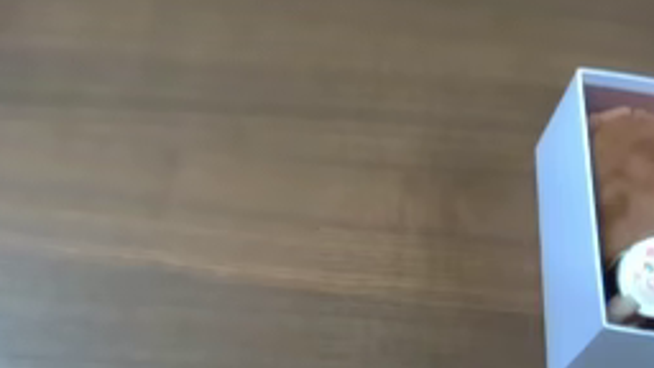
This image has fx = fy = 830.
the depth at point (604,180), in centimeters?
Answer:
approximately 52.0 centimeters
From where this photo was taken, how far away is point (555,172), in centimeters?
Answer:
approximately 56.7 centimeters
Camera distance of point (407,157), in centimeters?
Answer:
approximately 61.1 centimeters
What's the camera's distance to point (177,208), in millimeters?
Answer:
approximately 566 millimeters
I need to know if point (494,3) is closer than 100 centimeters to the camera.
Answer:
yes
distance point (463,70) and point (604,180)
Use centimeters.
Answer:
approximately 18.2 centimeters
